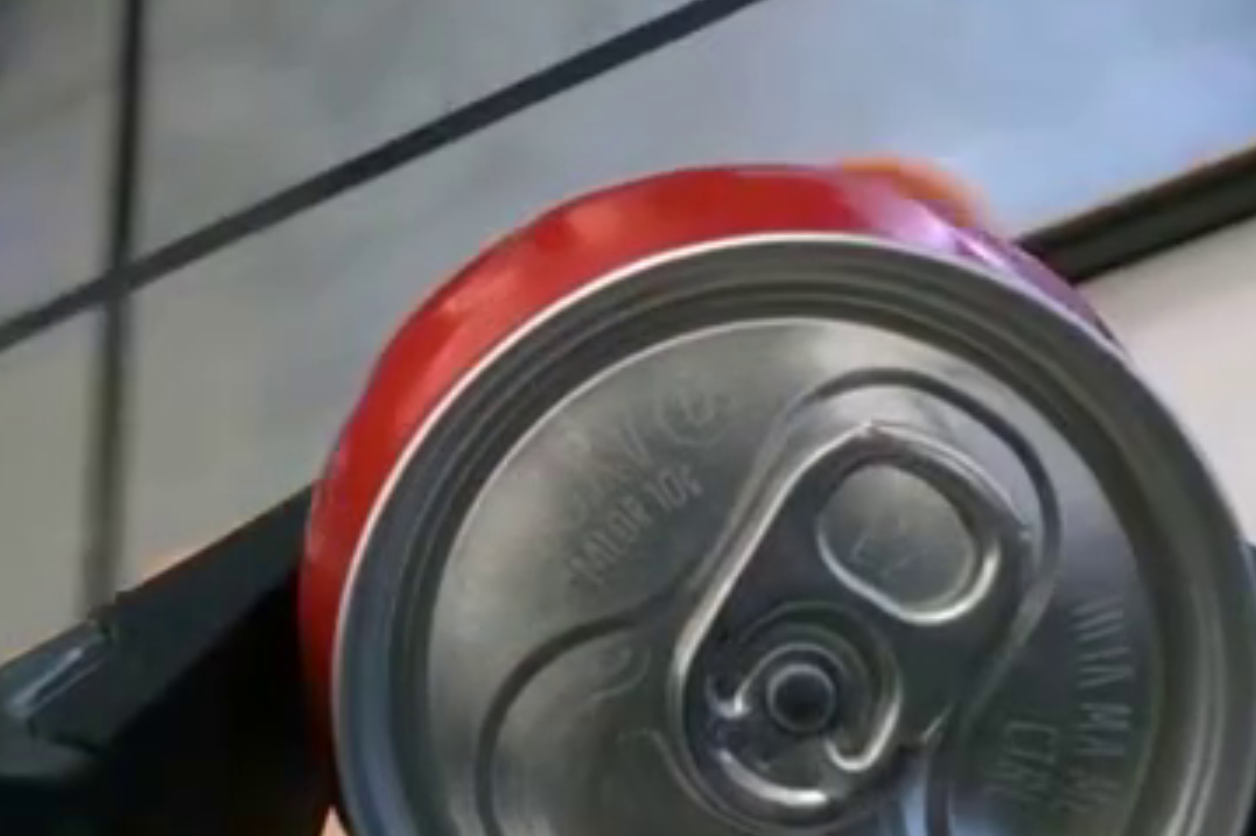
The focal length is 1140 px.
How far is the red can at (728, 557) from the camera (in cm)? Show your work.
Actual size ≈ 6.3 cm
Edges: (302, 557), (1247, 557)
Size in pixels = 1247 - 302 = 945 px
Distance = focal length · actual size / size in pixels = 1140 · 6.3 / 945 = 7.6 cm
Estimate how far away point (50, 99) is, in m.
2.503
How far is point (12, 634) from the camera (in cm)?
163.9
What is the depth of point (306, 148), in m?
2.090
